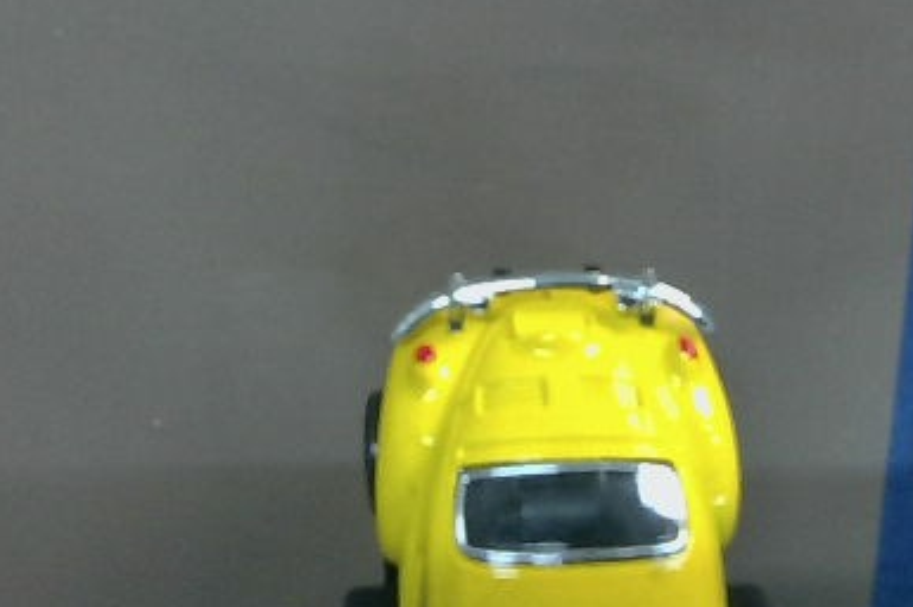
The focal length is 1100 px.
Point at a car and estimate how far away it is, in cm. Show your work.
Pixel: (553, 473)
Edges: (380, 546), (724, 546)
Size in pixels = 724 - 380 = 344 px
True size ~ 4.2 cm
Distance from the camera = focal length * true size / size in pixels = 1100 * 4.2 / 344 = 13.4 cm
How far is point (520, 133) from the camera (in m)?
0.17
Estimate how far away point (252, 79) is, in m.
0.16
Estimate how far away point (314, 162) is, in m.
0.16
